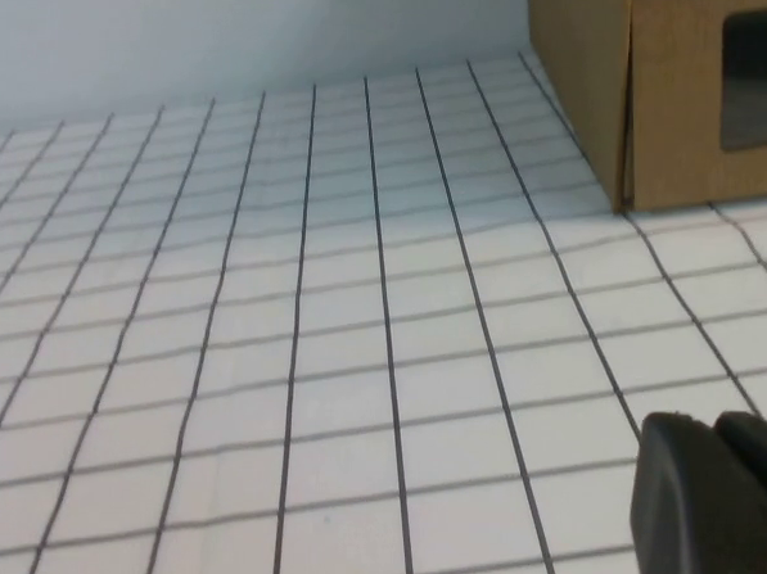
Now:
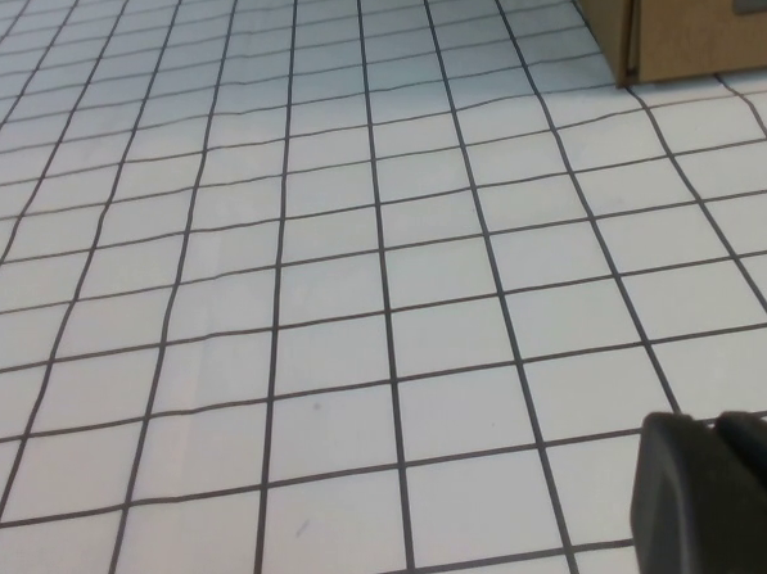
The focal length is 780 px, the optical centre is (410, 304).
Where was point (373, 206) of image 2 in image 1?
[382, 322]
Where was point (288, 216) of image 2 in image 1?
[301, 334]
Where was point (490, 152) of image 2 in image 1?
[494, 272]
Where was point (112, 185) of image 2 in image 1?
[133, 303]
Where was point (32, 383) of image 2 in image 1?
[50, 494]
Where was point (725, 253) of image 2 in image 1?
[723, 371]
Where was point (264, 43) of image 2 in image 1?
[281, 170]
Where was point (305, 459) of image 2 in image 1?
out of view
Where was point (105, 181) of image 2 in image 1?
[127, 299]
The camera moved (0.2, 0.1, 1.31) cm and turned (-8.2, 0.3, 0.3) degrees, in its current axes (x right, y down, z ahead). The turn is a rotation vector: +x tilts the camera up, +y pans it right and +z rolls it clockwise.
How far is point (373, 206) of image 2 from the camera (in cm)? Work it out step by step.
Match in image 1: (382, 322)
Lens distortion: small
Corrected for the turn = (382, 322) rotated by (8.2, -0.3, -0.3) degrees = (377, 210)
Disparity in x = 377 - 373 = 4 px, too small to triangulate
Depth ≈ 37.3 cm
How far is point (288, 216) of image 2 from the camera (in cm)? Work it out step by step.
Match in image 1: (301, 334)
Lens distortion: small
Corrected for the turn = (301, 334) rotated by (8.2, -0.3, -0.3) degrees = (296, 223)
Disparity in x = 296 - 288 = 8 px, too small to triangulate
Depth ≈ 37.9 cm
